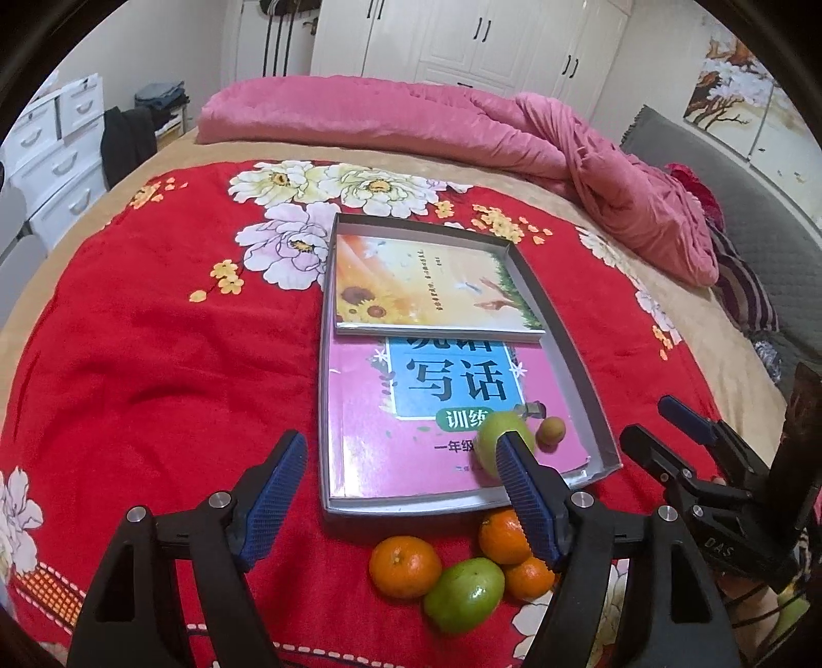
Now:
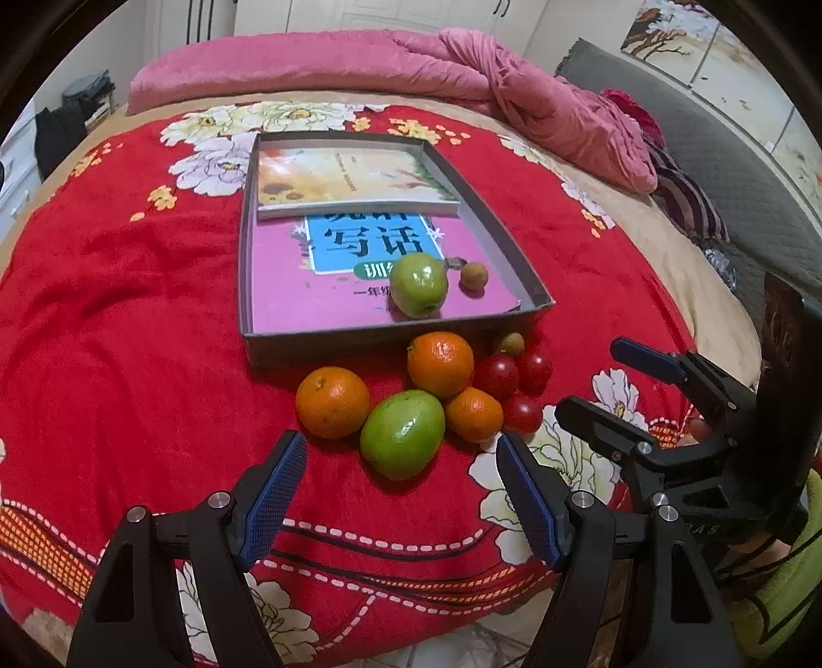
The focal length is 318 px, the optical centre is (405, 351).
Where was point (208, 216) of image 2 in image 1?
[279, 318]
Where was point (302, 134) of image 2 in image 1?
[385, 220]
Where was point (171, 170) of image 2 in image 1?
[238, 238]
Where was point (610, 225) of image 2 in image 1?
[676, 340]
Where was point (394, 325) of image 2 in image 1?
[477, 510]
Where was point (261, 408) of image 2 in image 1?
[333, 563]
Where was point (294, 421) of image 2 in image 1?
[364, 580]
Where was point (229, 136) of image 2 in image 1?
[304, 205]
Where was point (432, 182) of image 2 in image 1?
[517, 299]
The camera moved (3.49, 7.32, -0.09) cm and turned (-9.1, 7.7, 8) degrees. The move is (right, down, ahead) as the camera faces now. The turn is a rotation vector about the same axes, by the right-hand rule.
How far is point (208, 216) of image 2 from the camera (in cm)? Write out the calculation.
Same point in image 1: (279, 318)
Lens distortion: too large to triangulate
Depth by eye ≈ 22.5 cm
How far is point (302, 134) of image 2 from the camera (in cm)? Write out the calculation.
Same point in image 1: (385, 220)
Lens distortion: too large to triangulate
Depth by eye ≈ 30.8 cm
